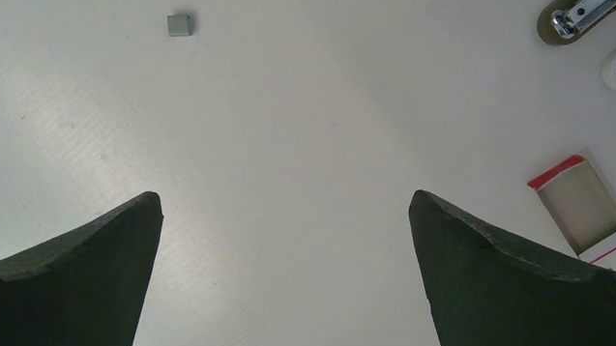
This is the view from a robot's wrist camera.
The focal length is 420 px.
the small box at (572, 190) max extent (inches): 2.7
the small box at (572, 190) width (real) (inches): 1.5
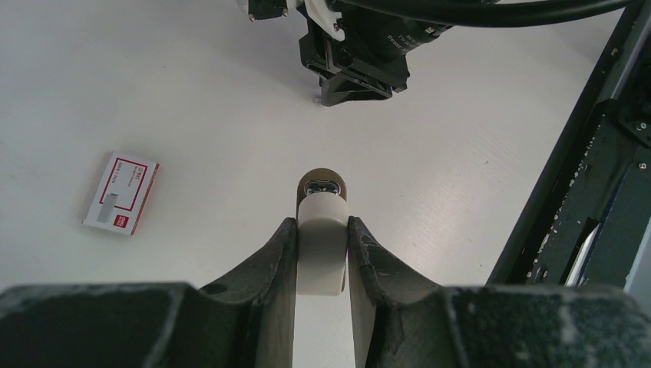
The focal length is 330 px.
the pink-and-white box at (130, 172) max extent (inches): 2.7
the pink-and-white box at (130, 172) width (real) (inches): 1.6
